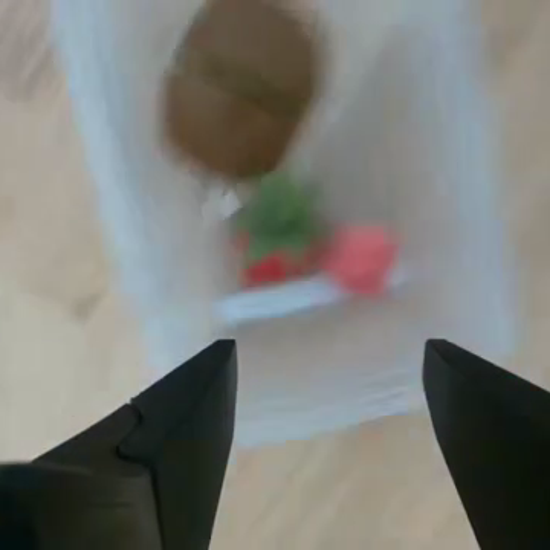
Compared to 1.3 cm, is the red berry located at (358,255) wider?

yes

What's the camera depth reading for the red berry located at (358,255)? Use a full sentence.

The distance from the camera to the red berry located at (358,255) comes out to 18.8 cm.

